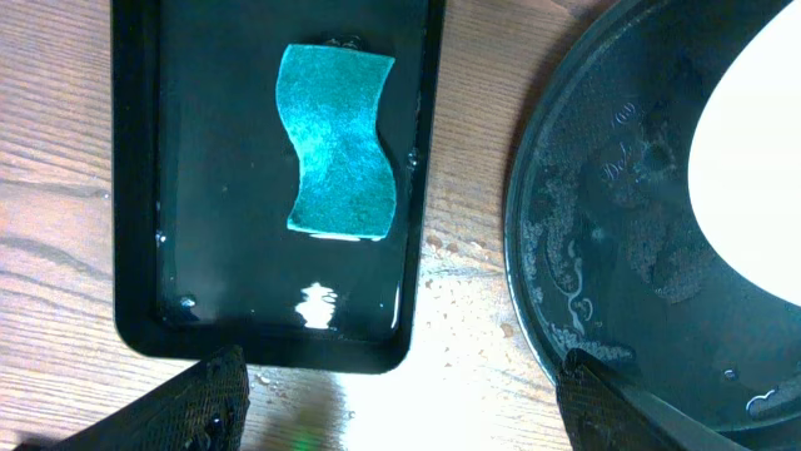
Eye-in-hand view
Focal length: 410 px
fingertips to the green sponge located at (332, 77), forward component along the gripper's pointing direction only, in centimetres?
Approximately 18.4 cm.

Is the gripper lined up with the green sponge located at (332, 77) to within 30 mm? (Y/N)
N.

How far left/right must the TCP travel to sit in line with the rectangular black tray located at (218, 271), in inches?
5.1 in to the left.

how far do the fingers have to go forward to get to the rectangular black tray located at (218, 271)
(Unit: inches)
Approximately 6.8 in.

